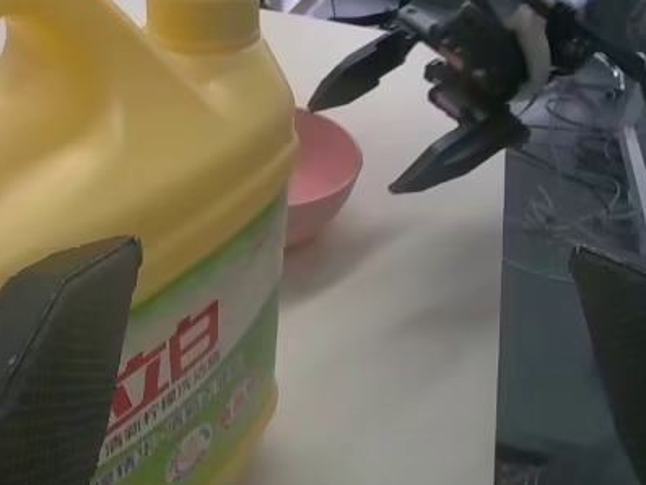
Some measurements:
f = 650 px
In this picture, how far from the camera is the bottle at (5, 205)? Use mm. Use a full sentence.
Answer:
The distance between the lens and the bottle at (5, 205) is 121 mm.
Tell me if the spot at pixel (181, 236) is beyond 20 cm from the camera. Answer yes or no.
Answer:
No.
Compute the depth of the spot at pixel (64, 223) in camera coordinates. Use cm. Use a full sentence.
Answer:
The spot at pixel (64, 223) sits 12.4 cm from the camera.
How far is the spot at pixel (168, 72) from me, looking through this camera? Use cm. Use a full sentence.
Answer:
Measured from the camera, the spot at pixel (168, 72) is 14.7 cm away.
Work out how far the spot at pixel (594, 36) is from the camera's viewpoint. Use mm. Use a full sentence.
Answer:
The camera is separated from the spot at pixel (594, 36) by 362 mm.
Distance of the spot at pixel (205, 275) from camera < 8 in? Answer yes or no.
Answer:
Yes.
